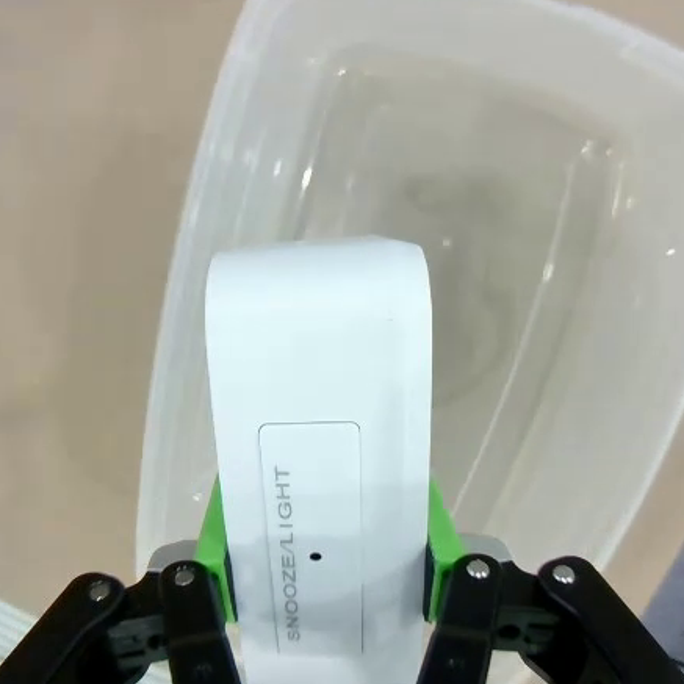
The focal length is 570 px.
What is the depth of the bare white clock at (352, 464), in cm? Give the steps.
Real size ≈ 4.4 cm
Edges: (219, 470), (429, 462)
Size in the image = √((429 − 219)² + (470 − 462)²) = 210 px
Depth = focal length × real size / size in the image = 570 × 4.4 / 210 = 11.9 cm
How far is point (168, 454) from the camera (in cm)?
24.7
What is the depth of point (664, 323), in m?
0.22
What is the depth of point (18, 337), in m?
0.36
